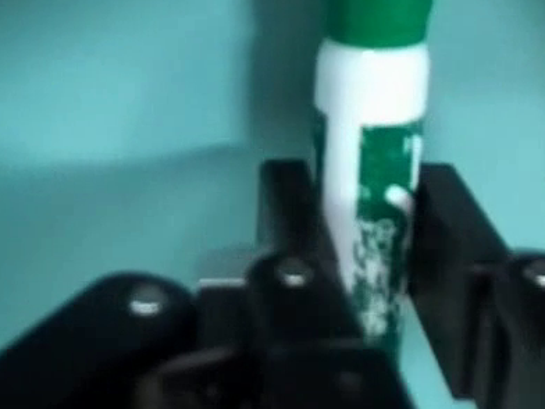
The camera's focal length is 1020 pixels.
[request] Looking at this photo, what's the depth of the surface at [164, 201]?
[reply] Estimated at 176 mm.
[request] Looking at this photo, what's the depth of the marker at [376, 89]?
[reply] Estimated at 145 mm.
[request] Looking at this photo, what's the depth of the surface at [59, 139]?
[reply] Estimated at 161 mm.
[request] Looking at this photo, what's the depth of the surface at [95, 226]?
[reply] Estimated at 174 mm.
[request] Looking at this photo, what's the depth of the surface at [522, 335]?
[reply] Estimated at 121 mm.
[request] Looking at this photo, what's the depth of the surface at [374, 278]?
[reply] Estimated at 158 mm.
